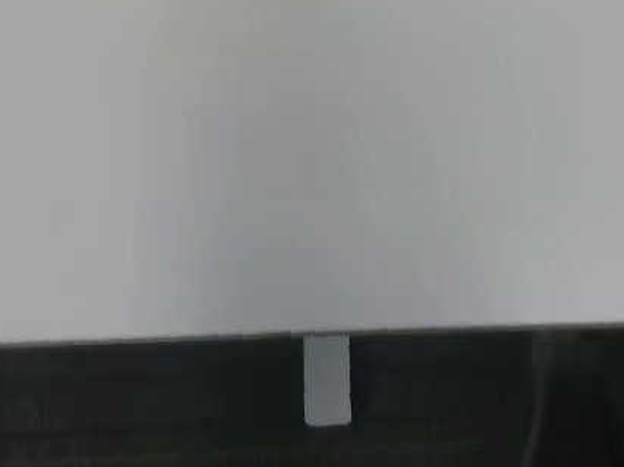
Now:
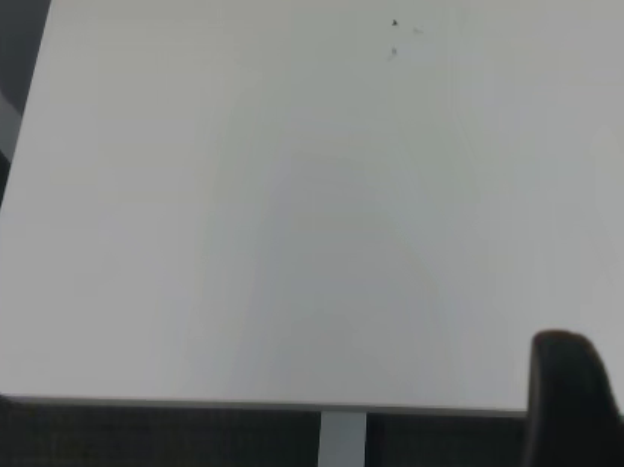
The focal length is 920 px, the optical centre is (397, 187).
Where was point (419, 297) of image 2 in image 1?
[390, 217]
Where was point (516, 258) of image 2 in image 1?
[487, 170]
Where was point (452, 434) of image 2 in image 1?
hidden
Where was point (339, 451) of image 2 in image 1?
[327, 337]
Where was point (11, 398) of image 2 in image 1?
out of view
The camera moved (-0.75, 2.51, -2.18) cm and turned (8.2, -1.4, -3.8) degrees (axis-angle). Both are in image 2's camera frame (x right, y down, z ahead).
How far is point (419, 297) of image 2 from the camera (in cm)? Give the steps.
In image 1: (390, 217)
Lens distortion: small
Without the rotation = (390, 217) rotated by (-8.2, 1.4, 3.8) degrees = (406, 350)
Disparity in y = 350 − 297 = 53 px
Pixels from centre = 350 − 187 = 163 px
Depth = (focal length × move down − pixels from centre × move ahead) ÷ disparity = (920 × 2.51 − 163 × (-2.18)) ÷ 53 = (2309.2 − (-355.34)) ÷ 53 = 2664.54 ÷ 53 = 50.3 cm
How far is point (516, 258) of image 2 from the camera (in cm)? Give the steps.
In image 1: (487, 170)
Lens distortion: small
Without the rotation = (487, 170) rotated by (-8.2, 1.4, 3.8) degrees = (507, 309)
Disparity in y = 309 − 258 = 51 px
Pixels from centre = 309 − 187 = 122 px
Depth = (focal length × move down − pixels from centre × move ahead) ÷ disparity = (920 × 2.51 − 122 × (-2.18)) ÷ 51 = (2309.2 − (-265.96)) ÷ 51 = 2575.16 ÷ 51 = 50.5 cm
